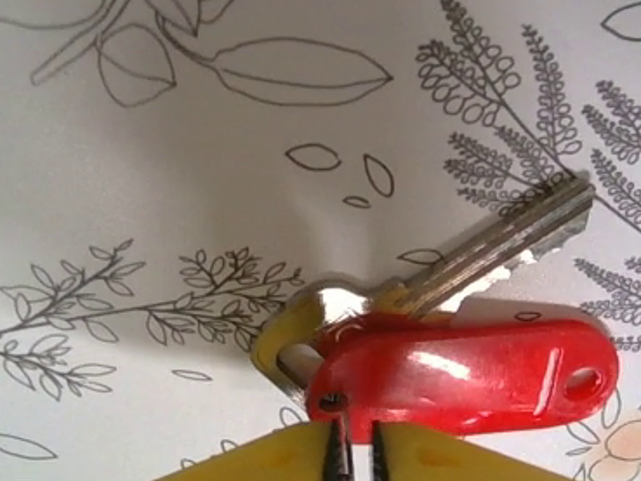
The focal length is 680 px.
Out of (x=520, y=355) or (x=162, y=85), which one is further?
(x=520, y=355)

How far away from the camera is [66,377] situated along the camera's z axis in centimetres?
10.3

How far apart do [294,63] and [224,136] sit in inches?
0.50

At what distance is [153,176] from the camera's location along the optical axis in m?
0.085

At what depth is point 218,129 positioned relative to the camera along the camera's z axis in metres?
0.082

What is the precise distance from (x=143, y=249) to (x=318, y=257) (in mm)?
23

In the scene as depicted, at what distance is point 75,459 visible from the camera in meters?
0.112

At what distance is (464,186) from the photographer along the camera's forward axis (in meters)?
0.088

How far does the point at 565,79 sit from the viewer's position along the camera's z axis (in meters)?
0.081

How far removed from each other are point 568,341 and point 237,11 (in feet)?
0.219

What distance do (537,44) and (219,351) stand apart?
0.061 metres

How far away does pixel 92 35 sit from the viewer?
7.6 cm

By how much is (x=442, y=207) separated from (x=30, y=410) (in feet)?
0.229

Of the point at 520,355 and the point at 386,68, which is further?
the point at 520,355

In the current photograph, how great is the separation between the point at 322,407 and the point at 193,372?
0.020m

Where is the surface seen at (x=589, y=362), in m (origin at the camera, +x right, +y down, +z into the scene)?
(0.041, 0.019, 0.103)

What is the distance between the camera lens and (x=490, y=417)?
106 mm

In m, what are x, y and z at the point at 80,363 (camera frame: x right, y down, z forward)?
(-0.035, 0.018, 0.102)

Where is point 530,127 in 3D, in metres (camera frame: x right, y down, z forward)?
(0.027, -0.014, 0.084)

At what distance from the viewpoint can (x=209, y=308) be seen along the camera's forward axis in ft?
0.318

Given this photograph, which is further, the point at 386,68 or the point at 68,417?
the point at 68,417
